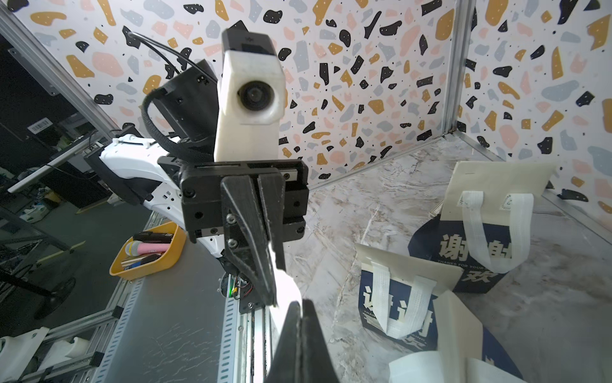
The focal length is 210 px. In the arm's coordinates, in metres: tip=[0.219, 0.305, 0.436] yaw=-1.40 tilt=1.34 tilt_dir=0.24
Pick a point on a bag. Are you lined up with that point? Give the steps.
Bag: at (477, 237)
Spot straight below the gripper: below the image
Gap right in the image ≈ 0.218 m
Gap up in the image ≈ 0.176 m
Image right, in the arm's axes = (cos(yaw), sin(yaw)) = (cos(-1.40), sin(-1.40)) = (0.170, -0.985)
Image up, in the arm's axes = (-sin(yaw), cos(yaw)) = (0.985, 0.170)
Move = gap right * image right + gap up * image up = 0.218 * (0.170, -0.985) + 0.176 * (0.985, 0.170) = (0.210, -0.185) m
New position = tip + move = (0.219, 0.305) + (0.210, -0.185) = (0.429, 0.120) m
Length of the move = sqrt(0.210^2 + (-0.185)^2) = 0.280 m
Lined up (within 0.02 m)? 0.280 >= 0.02, so no
